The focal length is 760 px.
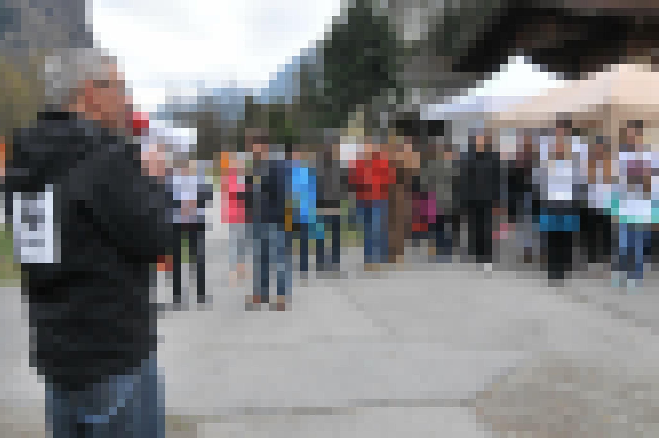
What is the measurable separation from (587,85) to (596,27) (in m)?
13.5

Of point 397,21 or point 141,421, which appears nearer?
point 141,421

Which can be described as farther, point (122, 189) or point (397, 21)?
point (397, 21)

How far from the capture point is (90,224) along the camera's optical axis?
250 cm

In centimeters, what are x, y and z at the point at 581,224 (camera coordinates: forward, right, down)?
(1046, 353, 8)

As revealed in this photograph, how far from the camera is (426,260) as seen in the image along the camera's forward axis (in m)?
11.6

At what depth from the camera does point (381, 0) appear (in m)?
51.7

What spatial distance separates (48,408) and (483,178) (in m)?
8.96

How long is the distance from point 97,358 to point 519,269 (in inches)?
343

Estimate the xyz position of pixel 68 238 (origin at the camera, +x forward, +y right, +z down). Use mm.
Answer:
(2507, -848, 63)

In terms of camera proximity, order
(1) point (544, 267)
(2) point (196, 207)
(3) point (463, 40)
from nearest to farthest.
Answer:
1. (2) point (196, 207)
2. (1) point (544, 267)
3. (3) point (463, 40)

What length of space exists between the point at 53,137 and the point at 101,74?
280 millimetres

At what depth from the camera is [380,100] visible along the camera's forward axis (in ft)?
159

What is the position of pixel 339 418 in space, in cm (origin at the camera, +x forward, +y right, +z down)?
(498, 7, 129)

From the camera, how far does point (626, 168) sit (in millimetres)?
9445

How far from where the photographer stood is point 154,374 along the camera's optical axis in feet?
9.35

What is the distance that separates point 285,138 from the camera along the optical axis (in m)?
8.86

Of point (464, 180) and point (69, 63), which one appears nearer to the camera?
point (69, 63)

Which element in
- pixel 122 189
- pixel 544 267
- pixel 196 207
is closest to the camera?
pixel 122 189

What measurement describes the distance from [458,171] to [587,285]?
2.87m

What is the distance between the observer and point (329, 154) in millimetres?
12149

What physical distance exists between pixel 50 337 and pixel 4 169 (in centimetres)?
60

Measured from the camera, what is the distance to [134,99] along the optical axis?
2.69 metres
